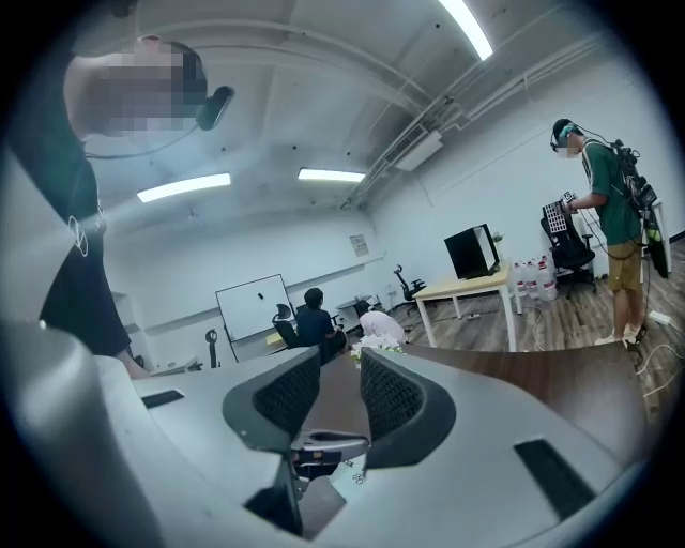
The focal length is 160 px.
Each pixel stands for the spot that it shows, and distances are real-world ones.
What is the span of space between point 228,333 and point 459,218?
4.625 meters

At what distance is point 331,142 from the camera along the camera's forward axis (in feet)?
7.817

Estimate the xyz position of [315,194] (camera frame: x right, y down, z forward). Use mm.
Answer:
(-605, -1765, 3505)

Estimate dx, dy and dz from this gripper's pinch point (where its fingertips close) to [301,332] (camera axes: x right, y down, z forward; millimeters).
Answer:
(-456, 661, 1663)

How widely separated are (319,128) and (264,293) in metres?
2.941

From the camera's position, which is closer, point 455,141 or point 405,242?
point 455,141

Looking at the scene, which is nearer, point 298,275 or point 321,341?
point 321,341

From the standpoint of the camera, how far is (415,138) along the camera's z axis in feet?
6.718

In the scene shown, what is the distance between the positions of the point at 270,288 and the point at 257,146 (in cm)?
239.3

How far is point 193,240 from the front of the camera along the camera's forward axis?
2441 millimetres

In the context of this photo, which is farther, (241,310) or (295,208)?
(295,208)

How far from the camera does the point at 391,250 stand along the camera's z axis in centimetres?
418.6

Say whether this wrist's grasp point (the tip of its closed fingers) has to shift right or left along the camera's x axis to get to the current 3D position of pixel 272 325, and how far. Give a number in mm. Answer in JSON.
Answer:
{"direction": "left", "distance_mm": 1246}

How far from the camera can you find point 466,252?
54.99 inches

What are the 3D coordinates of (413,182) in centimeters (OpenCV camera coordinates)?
(159.2, -194.4, 313.3)

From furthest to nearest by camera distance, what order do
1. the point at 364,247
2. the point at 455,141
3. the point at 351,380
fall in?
the point at 364,247
the point at 455,141
the point at 351,380

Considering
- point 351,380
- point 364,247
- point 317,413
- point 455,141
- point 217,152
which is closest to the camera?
point 317,413

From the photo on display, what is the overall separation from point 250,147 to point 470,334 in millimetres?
3993

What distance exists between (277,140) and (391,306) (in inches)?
171.73

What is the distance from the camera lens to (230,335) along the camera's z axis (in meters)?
2.346

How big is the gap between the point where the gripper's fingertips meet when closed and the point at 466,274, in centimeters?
186.7

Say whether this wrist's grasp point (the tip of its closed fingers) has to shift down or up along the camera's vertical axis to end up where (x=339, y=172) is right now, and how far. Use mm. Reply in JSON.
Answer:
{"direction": "up", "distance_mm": 1637}

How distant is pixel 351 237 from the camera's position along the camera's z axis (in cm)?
411.5

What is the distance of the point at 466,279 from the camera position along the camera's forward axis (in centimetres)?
148.5

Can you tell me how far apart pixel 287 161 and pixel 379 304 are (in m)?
3.624

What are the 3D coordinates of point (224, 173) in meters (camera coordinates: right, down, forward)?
(-1.450, -1.198, 1.564)

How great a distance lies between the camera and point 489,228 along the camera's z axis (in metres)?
2.144
